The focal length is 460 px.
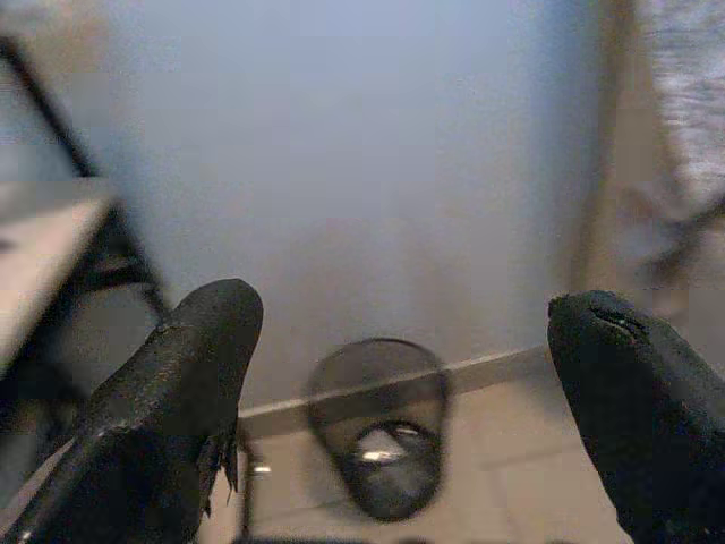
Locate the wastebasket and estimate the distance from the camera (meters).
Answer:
(381, 425), 0.985 meters

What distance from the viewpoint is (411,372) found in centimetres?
100.2

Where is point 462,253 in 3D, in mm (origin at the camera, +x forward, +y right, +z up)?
(849, 178, 40)

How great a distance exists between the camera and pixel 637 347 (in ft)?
0.24

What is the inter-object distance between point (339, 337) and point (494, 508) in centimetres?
43.0

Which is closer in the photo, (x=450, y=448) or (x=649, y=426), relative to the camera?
(x=649, y=426)

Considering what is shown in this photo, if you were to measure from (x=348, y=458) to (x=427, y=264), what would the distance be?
429 mm

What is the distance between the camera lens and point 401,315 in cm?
90.5

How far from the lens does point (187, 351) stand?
0.07m

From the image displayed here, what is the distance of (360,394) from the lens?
99.8 centimetres

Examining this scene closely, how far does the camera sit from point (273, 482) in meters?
0.98

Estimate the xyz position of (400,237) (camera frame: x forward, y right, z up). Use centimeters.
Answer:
(80.9, 6.1, 6.5)

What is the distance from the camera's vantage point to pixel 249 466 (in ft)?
3.32

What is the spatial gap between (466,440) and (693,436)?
96.8cm

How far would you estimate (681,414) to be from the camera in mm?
64

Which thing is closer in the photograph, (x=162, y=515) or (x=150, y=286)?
(x=162, y=515)

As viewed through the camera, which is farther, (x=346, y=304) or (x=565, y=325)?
(x=346, y=304)

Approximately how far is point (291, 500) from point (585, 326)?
98.8 centimetres
